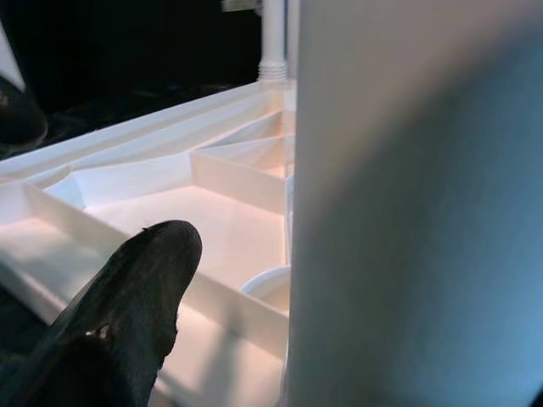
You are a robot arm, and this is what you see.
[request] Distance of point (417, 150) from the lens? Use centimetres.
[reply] 5.7 cm
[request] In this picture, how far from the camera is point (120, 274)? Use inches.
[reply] 2.7 in
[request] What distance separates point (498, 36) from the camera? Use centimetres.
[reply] 4.5 cm
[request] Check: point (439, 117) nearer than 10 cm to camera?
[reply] yes
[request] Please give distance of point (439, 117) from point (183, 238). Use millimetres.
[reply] 66 mm
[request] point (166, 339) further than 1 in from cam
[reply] yes
